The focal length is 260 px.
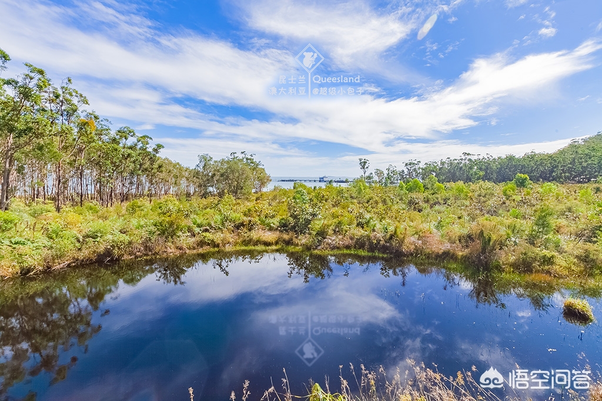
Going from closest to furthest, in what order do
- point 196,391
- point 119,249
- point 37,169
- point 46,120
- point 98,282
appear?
1. point 196,391
2. point 98,282
3. point 119,249
4. point 46,120
5. point 37,169

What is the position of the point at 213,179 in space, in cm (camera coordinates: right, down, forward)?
(-1145, -270, 3444)

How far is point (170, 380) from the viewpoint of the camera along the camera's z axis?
4.59m

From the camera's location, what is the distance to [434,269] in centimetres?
989

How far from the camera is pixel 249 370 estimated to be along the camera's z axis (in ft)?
16.0

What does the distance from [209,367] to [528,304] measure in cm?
822

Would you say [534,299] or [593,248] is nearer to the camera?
[534,299]

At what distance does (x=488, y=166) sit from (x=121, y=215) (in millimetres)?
62593

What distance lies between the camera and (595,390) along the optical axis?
3939 mm

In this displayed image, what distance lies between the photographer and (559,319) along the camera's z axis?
6414 millimetres

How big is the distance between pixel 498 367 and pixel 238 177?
3045 centimetres

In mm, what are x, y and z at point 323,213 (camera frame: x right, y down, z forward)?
(1235, 724, 14711)

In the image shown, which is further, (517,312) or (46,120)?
(46,120)

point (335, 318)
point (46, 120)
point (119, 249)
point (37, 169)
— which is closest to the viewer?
point (335, 318)

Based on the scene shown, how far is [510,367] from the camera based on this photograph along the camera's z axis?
4824 millimetres

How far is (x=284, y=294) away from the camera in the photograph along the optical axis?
7949 mm

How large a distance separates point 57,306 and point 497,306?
461 inches

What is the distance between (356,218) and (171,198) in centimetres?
1449

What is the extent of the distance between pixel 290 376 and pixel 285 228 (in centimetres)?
927

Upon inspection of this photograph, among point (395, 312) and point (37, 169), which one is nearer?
point (395, 312)

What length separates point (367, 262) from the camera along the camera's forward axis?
10.8 metres

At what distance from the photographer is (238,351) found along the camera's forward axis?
534 centimetres

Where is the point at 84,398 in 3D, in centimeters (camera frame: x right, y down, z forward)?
(-344, 316, 418)
